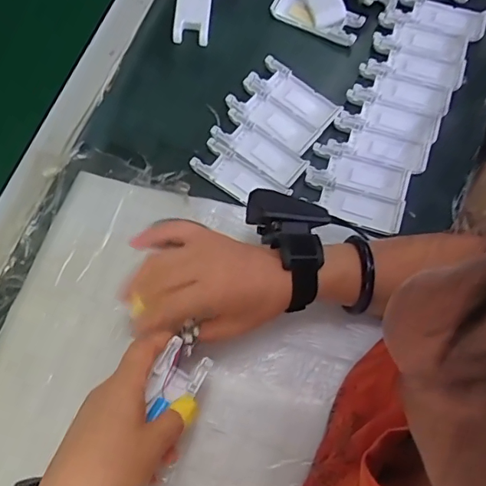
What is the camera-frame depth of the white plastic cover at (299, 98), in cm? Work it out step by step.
Edges: (248, 75), (324, 130)
Real span parallel to the image plane ≈ 10.3 cm
Apparent span = √((324 - 248)² + (130 - 75)²) = 94 px
Focal length ≈ 480 px
Distance from the camera = focal length · real span / apparent span = 480 · 10.3 / 94 = 52.6 cm
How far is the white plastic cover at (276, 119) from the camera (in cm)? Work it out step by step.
Edges: (226, 97), (313, 142)
Real span parallel to the image plane ≈ 10.6 cm
Apparent span = √((313 - 226)² + (142 - 97)²) = 98 px
Distance from the camera = focal length · real span / apparent span = 480 · 10.6 / 98 = 51.9 cm
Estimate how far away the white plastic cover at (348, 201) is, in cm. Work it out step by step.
Edges: (304, 180), (402, 218)
Real span parallel to the image plane ≈ 10.8 cm
Apparent span = √((402 - 304)² + (218 - 180)²) = 105 px
Distance from the camera = focal length · real span / apparent span = 480 · 10.8 / 105 = 49.4 cm
